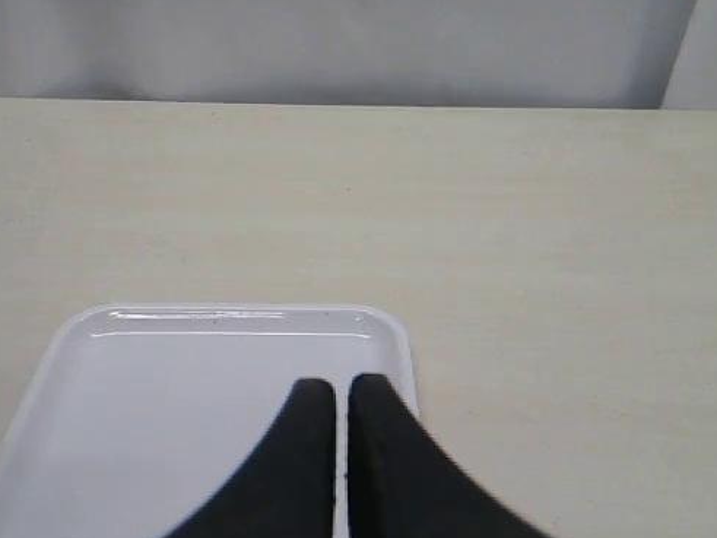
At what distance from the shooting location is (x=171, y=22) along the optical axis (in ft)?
2.142

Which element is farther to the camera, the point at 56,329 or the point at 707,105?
the point at 707,105

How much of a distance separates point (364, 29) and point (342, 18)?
0.023m

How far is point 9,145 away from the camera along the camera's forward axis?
2.018ft

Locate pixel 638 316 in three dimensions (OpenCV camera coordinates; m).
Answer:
(0.172, 0.029, 0.457)

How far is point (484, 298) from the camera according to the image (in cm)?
46.4

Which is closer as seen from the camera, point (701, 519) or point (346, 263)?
point (701, 519)

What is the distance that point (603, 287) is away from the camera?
0.480 metres

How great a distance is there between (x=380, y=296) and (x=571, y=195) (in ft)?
0.675

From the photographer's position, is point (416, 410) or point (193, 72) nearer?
point (416, 410)

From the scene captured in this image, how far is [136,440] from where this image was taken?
0.361 meters

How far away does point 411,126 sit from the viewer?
672 mm

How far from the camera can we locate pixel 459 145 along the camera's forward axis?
64.4cm

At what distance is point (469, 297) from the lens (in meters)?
0.465

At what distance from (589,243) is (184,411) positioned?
308mm

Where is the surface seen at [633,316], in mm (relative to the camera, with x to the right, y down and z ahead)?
(168, 29, 457)

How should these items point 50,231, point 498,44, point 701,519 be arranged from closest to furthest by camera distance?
point 701,519 → point 50,231 → point 498,44

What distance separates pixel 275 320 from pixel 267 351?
21 mm

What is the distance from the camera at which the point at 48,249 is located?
0.490 meters

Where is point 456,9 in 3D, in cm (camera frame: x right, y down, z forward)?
(8.7, -23.3, 65.3)

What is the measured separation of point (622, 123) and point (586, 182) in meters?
0.126

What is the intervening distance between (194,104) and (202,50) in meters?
0.053

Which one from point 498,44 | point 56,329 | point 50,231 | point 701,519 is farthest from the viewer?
point 498,44
